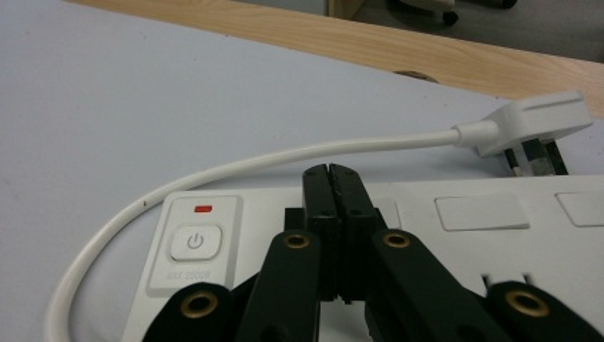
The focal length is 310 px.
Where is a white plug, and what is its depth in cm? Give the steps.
Pixel: (544, 117)
Opposite edges: (517, 100), (527, 140)
Apparent size = sqrt((527 - 517)**2 + (140 - 100)**2) = 41 px
Actual size ~ 1.7 cm
Distance from the camera = focal length * actual size / apparent size = 310 * 1.7 / 41 = 12.9 cm
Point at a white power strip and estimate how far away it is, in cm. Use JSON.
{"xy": [506, 228], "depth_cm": 10.6}
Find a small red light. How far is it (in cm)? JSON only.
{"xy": [202, 208], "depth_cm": 11.8}
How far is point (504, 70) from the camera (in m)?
0.236
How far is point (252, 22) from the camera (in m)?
0.309
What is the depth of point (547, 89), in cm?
22.0
